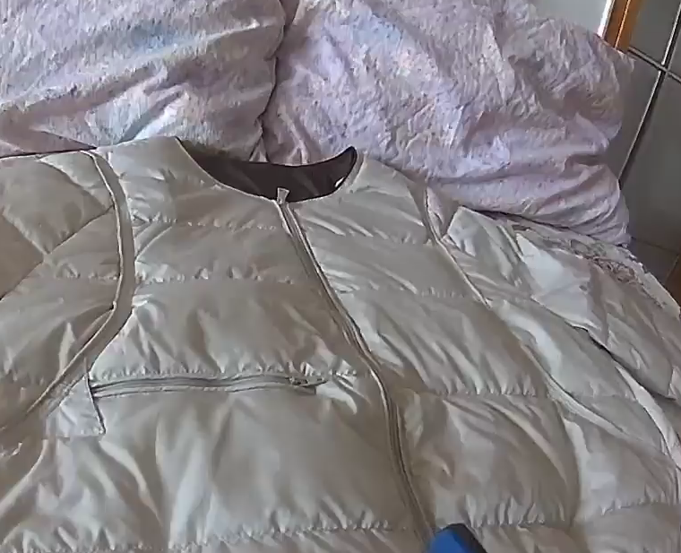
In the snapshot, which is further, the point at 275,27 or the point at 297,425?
the point at 275,27

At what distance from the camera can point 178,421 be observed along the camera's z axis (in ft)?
0.803

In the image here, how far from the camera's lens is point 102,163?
18.87 inches

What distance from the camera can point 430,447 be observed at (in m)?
0.298

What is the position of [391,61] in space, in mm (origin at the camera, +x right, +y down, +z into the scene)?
(72, -261, 635)

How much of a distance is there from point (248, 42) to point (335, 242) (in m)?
0.275

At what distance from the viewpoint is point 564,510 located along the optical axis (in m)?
0.302

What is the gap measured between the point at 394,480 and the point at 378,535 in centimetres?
4.3

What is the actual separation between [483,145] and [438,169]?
0.244ft

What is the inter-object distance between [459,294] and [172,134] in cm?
33.6

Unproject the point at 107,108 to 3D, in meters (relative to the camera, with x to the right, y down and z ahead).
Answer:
(-0.238, -0.190, 0.537)

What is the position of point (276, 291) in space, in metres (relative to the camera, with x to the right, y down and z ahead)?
(-0.043, 0.010, 0.365)

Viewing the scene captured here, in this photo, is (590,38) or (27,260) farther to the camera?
(590,38)

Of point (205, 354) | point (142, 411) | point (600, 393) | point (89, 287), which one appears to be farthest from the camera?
point (600, 393)

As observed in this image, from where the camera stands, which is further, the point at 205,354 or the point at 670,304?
the point at 670,304

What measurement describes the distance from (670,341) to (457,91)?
1.227 ft

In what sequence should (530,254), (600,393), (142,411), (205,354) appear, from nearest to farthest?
(142,411), (205,354), (600,393), (530,254)

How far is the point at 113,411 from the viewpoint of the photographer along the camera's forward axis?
243 mm

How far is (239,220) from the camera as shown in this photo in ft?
1.542

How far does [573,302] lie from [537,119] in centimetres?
31.4

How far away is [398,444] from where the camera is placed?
293mm

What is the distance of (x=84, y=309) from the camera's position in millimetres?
296

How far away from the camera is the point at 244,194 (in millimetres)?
519
